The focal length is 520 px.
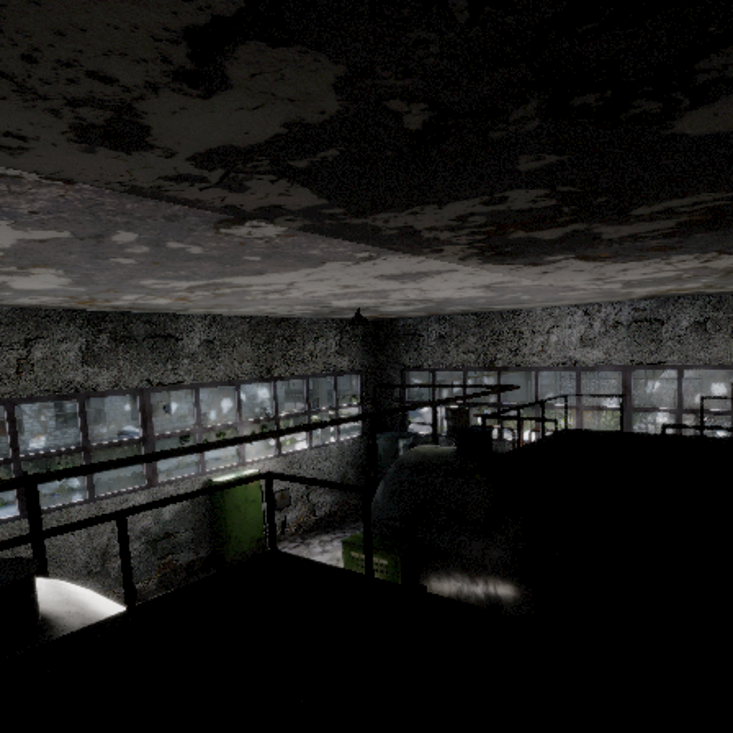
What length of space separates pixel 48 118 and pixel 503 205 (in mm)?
3013

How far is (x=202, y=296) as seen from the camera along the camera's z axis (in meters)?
10.4

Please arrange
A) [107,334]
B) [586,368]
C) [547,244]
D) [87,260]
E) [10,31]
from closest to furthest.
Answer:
[10,31] < [547,244] < [87,260] < [107,334] < [586,368]

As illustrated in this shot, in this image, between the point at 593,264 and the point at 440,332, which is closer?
the point at 593,264

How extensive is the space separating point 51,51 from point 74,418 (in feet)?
181

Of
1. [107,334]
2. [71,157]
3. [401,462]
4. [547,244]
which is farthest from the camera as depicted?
[107,334]

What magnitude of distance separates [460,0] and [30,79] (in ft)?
5.69

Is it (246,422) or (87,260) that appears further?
(246,422)

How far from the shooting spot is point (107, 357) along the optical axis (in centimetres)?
1271

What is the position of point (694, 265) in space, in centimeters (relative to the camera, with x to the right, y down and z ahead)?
(511, -156, 782)

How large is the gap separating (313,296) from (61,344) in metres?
5.61

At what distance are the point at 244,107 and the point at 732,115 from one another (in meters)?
2.42

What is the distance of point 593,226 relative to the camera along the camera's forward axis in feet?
16.6

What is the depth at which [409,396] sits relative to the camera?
2130 inches

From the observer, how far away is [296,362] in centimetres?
1699

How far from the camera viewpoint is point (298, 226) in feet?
16.1

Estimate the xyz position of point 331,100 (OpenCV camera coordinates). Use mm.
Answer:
(-146, -1190, 2502)

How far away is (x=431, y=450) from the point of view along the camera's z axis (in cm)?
1041

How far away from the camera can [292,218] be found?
4605mm

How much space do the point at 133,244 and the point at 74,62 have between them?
3541 mm

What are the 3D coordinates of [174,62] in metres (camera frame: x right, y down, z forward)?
(-0.73, -1.16, 2.21)

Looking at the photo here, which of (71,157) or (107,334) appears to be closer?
(71,157)

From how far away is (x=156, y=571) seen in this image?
13.3 m
